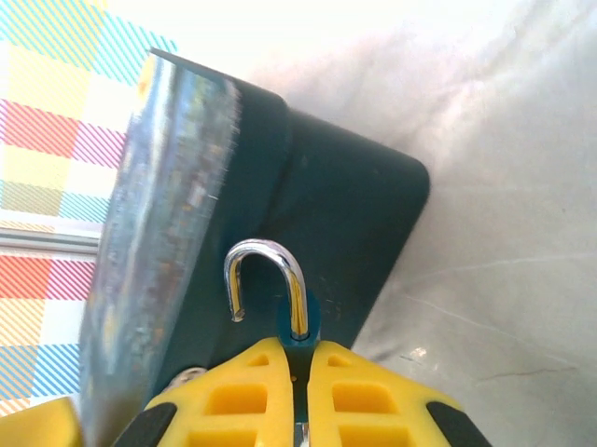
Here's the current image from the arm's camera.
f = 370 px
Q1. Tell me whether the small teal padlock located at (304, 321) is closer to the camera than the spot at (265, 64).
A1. yes

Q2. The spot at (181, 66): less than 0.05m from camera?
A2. no

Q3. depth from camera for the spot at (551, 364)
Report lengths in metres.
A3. 0.088m

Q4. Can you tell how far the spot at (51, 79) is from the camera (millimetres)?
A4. 465mm

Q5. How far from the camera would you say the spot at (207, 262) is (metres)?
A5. 0.091m

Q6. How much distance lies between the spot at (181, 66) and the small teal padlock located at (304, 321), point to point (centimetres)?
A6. 8.8cm

